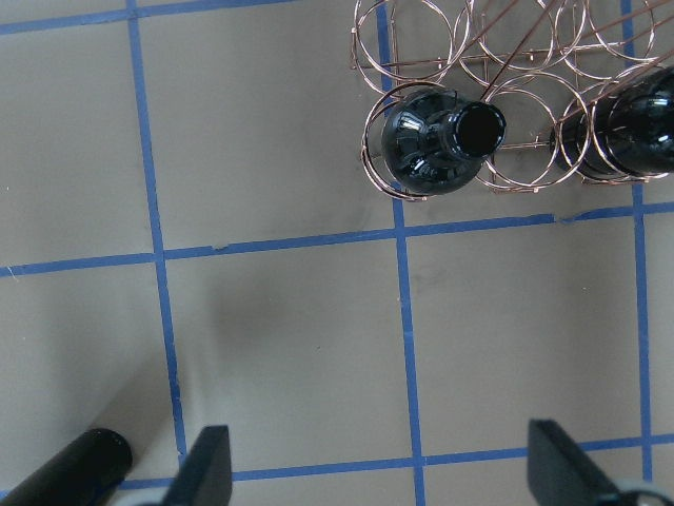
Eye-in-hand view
**Question:** Give the depth of pixel (57, 317) relative to the camera. Use millimetres. Use a full sentence.
**Answer:** Pixel (57, 317) appears at a camera distance of 504 mm.

**Question:** Between pixel (57, 317) and pixel (351, 232), what's the distance (millimetres)? Use a full sentence.
**Answer:** Measured in 3D, the distance from pixel (57, 317) to pixel (351, 232) is 315 mm.

**Question:** how far is pixel (296, 490) from pixel (439, 346) in real life
Use millimetres. Use a full sentence.
**Answer:** A string stretched from pixel (439, 346) to pixel (296, 490) would measure 214 mm.

**Question:** What's the depth of pixel (32, 219) in this frame (millimetres)? Use a full sentence.
**Answer:** The depth at pixel (32, 219) is 495 mm.

**Question:** What's the distance from my viewpoint to pixel (351, 232) (millimetres)? Use a full sentence.
**Answer:** Relative to the camera, pixel (351, 232) sits at a depth of 491 mm.

**Question:** Find the depth of pixel (439, 346). Use millimetres. Use a full sentence.
**Answer:** Pixel (439, 346) lies at roughly 499 mm from the camera.

**Question:** What's the camera depth reading for pixel (193, 396) (millimetres)? Use a full sentence.
**Answer:** Measured from the camera, pixel (193, 396) is 508 mm away.

**Question:** Depth reading at pixel (126, 22) (millimetres)? Use a full sentence.
**Answer:** In camera coordinates, pixel (126, 22) has a depth of 477 mm.

